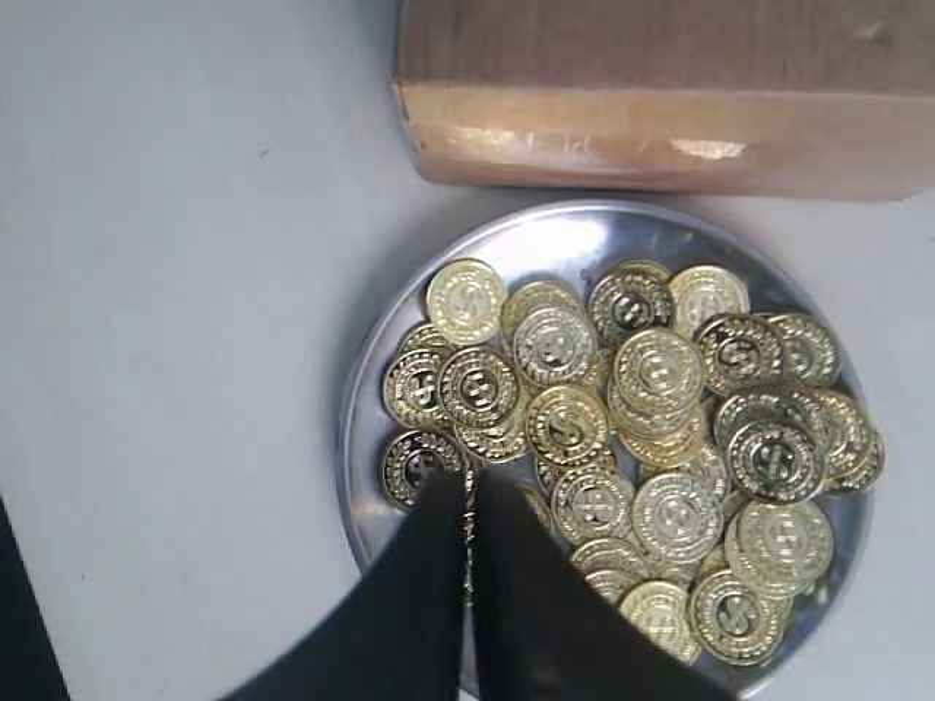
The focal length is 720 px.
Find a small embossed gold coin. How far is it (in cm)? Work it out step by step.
Position in the image: (465, 295)
Edges: (466, 259), (466, 343)
Apparent span = 343 - 259 = 84 px
Actual span ≈ 3.5 cm
Distance = focal length · actual span / apparent span = 720 · 3.5 / 84 = 30.0 cm
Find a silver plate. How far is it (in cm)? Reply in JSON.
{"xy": [566, 240], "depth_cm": 29.7}
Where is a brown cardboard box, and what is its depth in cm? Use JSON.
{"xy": [799, 98], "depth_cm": 19.5}
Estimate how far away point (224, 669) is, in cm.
29.7
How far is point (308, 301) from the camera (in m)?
0.306
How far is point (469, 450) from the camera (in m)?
0.290
